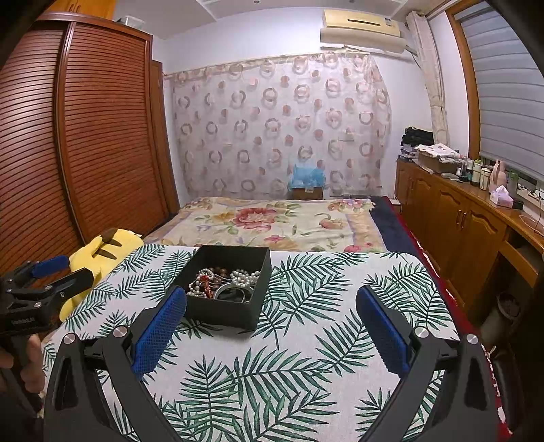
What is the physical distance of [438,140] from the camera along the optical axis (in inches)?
53.07

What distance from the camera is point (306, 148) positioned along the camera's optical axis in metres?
1.99

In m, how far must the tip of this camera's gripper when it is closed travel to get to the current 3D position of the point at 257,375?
0.15

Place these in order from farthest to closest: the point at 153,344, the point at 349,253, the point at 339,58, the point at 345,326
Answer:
the point at 339,58
the point at 349,253
the point at 345,326
the point at 153,344

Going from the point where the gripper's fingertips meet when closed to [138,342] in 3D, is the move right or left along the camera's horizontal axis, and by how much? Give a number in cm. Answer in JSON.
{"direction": "left", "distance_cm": 5.1}

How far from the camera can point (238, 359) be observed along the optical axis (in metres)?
0.22

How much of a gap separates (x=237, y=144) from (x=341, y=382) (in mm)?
2177

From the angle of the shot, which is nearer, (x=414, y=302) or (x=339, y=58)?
(x=414, y=302)

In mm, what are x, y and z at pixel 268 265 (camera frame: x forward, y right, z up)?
(333, -4, -58)

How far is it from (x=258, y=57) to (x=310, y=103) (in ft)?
2.44

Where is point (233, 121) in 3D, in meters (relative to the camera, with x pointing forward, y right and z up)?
(1.934, -0.384, 1.107)

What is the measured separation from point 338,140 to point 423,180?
919 mm

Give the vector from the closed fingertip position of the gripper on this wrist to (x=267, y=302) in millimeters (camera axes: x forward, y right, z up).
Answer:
(181, -6, -76)

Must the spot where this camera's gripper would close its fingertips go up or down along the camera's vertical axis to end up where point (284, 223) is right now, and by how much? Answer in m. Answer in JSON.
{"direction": "up", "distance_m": 0.069}

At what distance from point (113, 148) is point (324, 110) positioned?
1.82 m

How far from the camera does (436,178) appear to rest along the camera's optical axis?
3.882 ft

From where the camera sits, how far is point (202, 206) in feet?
4.70

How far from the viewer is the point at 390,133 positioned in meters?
1.74

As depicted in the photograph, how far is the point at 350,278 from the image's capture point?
33.6cm

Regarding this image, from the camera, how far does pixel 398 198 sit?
1.93 metres

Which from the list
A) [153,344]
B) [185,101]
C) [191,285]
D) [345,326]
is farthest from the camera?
[185,101]

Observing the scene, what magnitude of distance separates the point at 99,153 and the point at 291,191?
166.2 centimetres

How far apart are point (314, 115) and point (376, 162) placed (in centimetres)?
78.6

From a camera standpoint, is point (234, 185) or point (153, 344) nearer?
point (153, 344)

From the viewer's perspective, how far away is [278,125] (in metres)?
1.91

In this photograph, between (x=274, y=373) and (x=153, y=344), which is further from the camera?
(x=274, y=373)

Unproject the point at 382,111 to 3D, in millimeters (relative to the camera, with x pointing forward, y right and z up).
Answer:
(1636, 1116, 1186)
